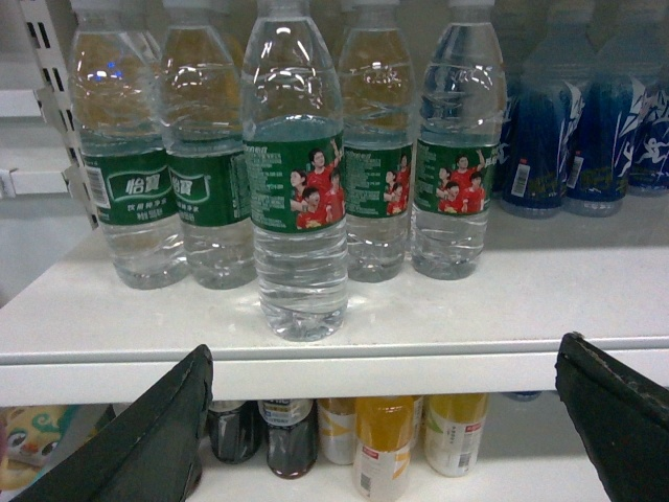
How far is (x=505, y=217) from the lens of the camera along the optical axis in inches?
19.35

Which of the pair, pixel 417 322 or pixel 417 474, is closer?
pixel 417 322

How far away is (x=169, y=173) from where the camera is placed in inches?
12.48

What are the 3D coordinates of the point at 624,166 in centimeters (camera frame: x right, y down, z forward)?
(31.4, -10.5, 46.0)

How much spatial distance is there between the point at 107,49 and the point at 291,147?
16.7 cm

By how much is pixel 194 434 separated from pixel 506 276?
336 mm

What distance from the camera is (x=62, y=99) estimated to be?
52.5cm

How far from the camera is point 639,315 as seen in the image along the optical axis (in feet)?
1.06

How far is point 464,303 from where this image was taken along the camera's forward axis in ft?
1.11

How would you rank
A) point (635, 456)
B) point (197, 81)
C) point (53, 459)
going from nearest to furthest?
point (635, 456)
point (197, 81)
point (53, 459)

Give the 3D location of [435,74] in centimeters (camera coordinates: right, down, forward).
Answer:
(6.8, -13.5, 30.2)

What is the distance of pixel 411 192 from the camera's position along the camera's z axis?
357mm

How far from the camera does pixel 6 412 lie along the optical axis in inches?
19.32

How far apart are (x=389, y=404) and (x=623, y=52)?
433mm

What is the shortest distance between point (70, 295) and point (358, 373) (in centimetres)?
25.7

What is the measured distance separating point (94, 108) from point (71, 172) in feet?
1.08

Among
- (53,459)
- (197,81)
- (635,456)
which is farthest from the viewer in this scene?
(53,459)

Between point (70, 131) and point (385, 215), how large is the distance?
467 mm

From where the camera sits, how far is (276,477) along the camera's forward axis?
51.4cm

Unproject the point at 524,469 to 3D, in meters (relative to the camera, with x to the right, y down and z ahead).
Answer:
(0.230, 0.265, 0.525)

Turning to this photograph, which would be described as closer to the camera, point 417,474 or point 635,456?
point 635,456

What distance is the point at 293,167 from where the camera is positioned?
9.17 inches

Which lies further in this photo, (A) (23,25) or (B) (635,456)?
(A) (23,25)
